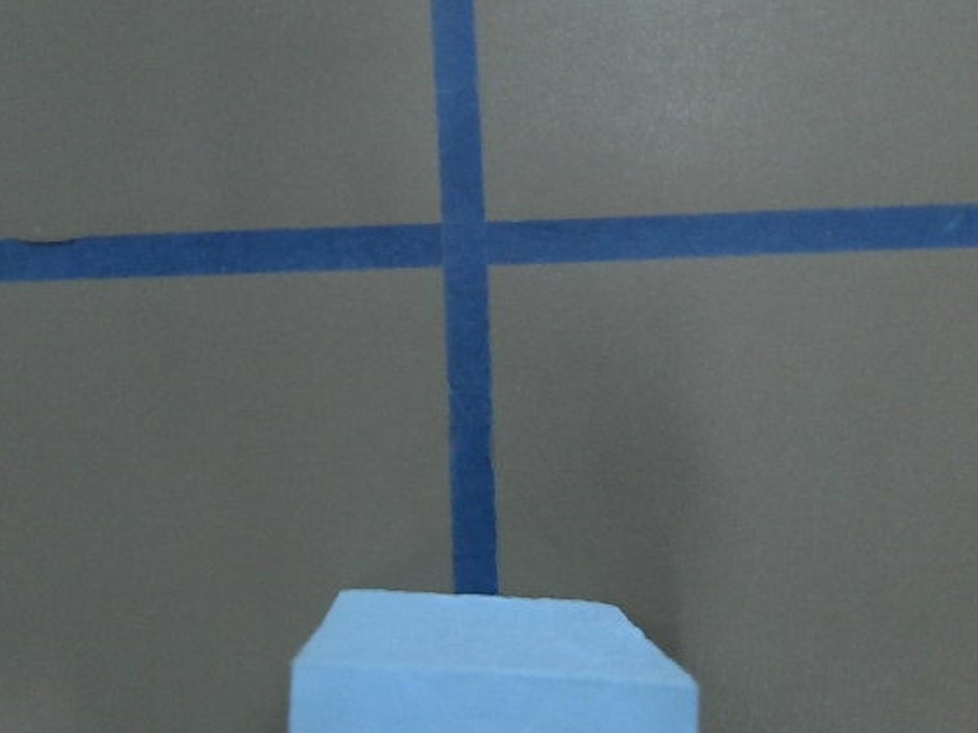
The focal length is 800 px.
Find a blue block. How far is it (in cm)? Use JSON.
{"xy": [435, 700], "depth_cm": 11.8}
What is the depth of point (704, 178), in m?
0.181
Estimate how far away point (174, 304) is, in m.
0.183
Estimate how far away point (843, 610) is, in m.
0.175
